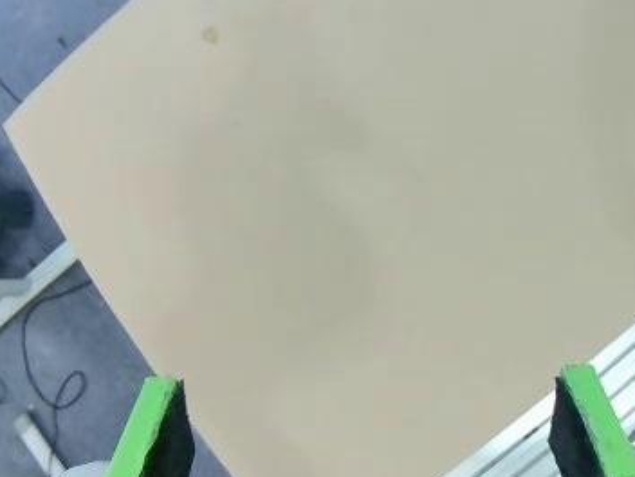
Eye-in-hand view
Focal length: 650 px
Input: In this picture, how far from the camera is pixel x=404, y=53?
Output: Estimated at 62.2 centimeters.
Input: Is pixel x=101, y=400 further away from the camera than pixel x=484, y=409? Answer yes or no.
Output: yes
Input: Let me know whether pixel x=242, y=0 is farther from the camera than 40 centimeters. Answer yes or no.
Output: yes
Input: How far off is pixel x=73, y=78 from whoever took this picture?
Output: The camera is 69.5 centimeters from pixel x=73, y=78.
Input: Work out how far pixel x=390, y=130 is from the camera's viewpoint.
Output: 62.1 centimeters or so.
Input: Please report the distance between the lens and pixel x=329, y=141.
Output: The depth is 63.2 centimeters.
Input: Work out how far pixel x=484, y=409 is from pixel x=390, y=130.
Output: Best guess: 28.0 centimeters.
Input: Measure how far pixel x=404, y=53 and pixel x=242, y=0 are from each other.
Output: 18.4 centimeters
